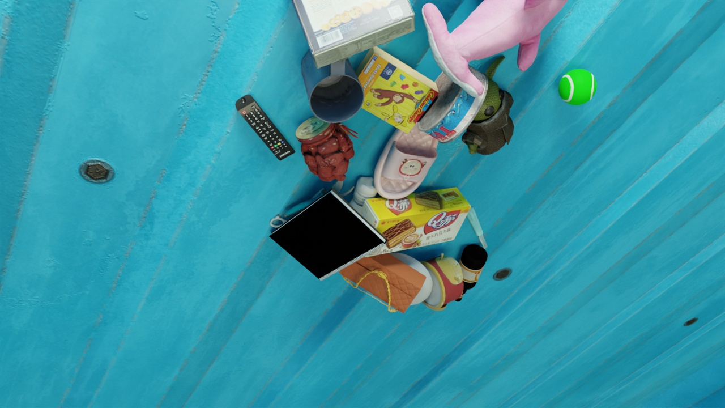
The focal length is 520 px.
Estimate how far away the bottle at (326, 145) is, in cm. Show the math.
Edges: (323, 121), (323, 181)
Real span ≈ 10.6 cm
Apparent span = 181 − 121 = 60 px
Depth = focal length × real span / apparent span = 520 × 10.6 / 60 = 91.9 cm
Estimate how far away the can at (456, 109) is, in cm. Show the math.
Edges: (472, 67), (436, 139)
Real span ≈ 13.1 cm
Apparent span = √((472 − 436)² + (139 − 67)²) = 80 px
Depth = focal length × real span / apparent span = 520 × 13.1 / 80 = 85.2 cm
